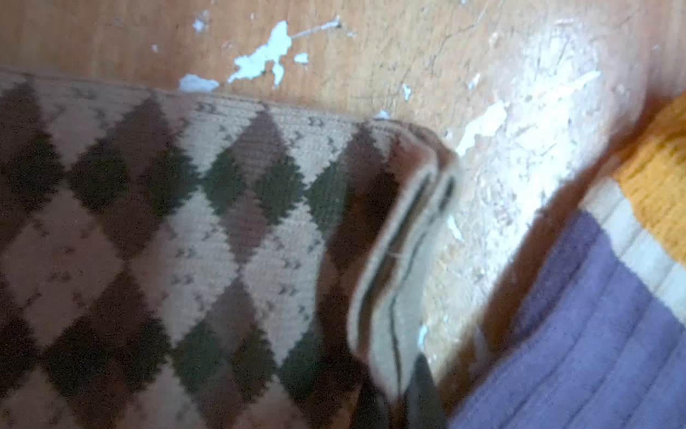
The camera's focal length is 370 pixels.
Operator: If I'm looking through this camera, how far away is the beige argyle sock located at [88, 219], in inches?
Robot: approximately 3.8 inches
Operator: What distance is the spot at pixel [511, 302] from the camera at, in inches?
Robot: approximately 4.2 inches
